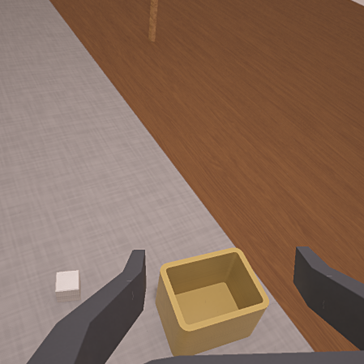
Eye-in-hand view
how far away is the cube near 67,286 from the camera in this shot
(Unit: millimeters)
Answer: 429 millimeters.
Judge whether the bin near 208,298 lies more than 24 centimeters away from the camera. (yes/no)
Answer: Yes.
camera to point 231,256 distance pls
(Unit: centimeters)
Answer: 44.6 centimeters.
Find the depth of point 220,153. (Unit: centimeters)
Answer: 206.1 centimeters.
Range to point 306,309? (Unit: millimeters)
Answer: 1413 millimeters.
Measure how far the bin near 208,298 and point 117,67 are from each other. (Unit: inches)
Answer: 95.9 inches.
